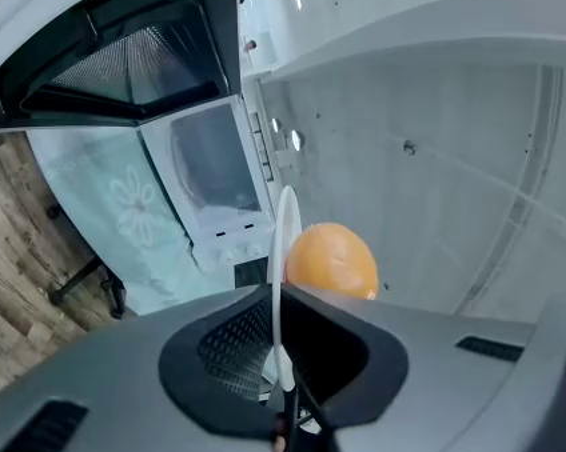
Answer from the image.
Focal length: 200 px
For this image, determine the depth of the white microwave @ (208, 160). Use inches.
~16.7 in
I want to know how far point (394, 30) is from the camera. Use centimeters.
~88.1 cm
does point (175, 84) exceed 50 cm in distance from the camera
No
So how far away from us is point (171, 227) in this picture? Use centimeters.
~44.3 cm
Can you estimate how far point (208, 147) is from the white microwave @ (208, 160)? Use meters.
~0.032 m
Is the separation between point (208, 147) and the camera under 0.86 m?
Yes
